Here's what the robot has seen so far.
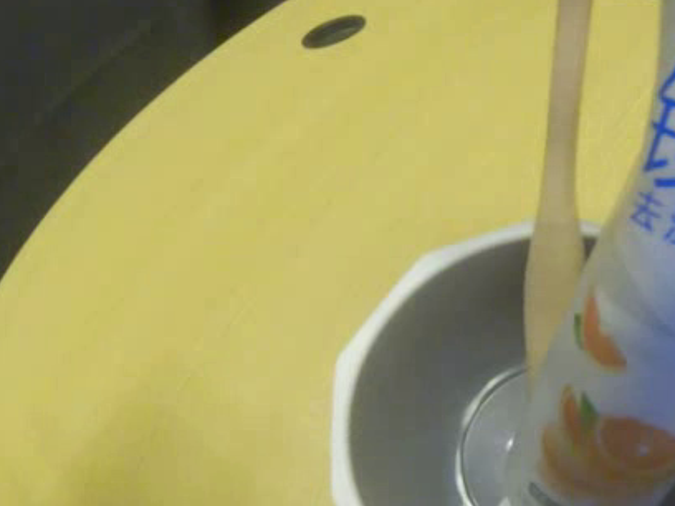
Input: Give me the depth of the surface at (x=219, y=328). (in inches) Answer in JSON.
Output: {"value_in": 11.1}
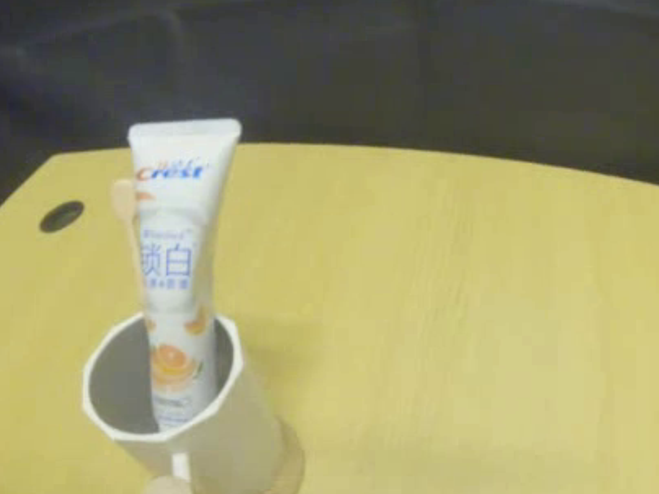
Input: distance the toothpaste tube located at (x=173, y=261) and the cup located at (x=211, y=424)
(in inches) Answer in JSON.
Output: {"value_in": 2.9}
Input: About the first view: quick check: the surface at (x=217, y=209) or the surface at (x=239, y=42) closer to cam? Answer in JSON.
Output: {"value": "surface at (x=217, y=209)"}
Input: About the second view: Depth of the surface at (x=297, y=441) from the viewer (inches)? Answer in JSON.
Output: {"value_in": 11.4}
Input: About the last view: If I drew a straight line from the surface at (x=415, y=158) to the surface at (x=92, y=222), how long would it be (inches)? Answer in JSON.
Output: {"value_in": 13.0}
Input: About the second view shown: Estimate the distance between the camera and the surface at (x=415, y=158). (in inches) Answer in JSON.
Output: {"value_in": 20.2}
